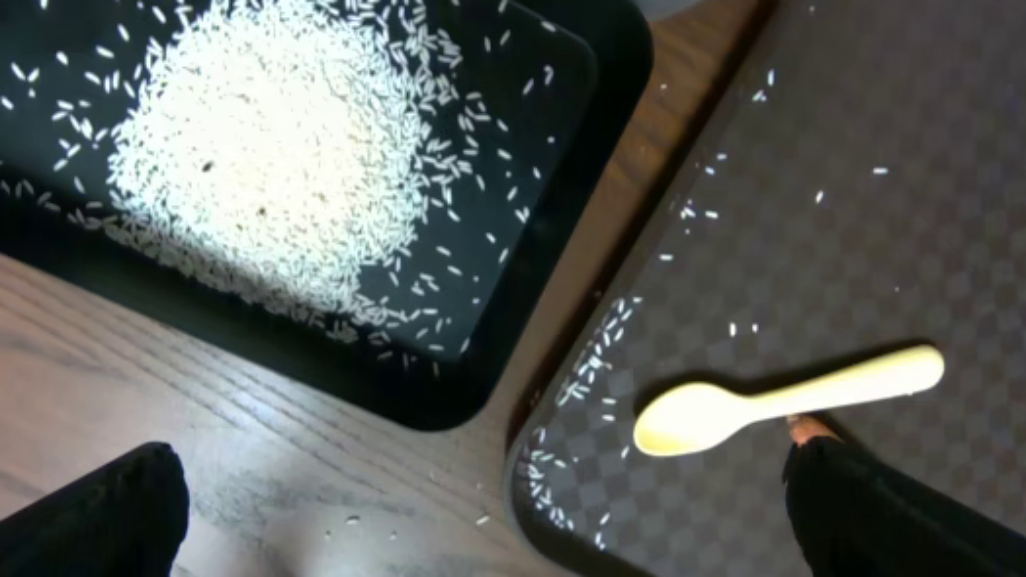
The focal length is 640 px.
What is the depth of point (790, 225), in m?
0.296
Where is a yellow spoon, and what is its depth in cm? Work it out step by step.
Location: (696, 415)
Edge pixels: (634, 433), (936, 352)
Span in the image = sqrt((936 - 634)^2 + (433 - 352)^2) = 313 px
True span ≈ 15.2 cm
Distance = focal length * true span / span in the image = 640 * 15.2 / 313 = 31.1 cm
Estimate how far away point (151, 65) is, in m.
0.259
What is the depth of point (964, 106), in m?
0.299
